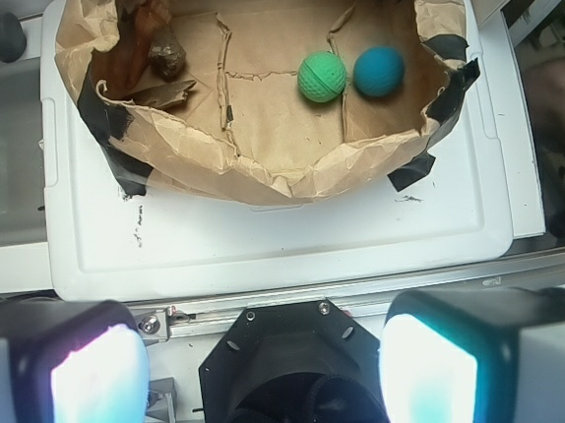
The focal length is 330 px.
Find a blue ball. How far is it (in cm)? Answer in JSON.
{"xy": [379, 68], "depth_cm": 25.3}
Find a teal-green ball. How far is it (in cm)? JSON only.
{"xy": [322, 76], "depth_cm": 25.7}
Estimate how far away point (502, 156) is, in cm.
28.2
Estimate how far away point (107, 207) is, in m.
0.285
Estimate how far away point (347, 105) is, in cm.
27.9
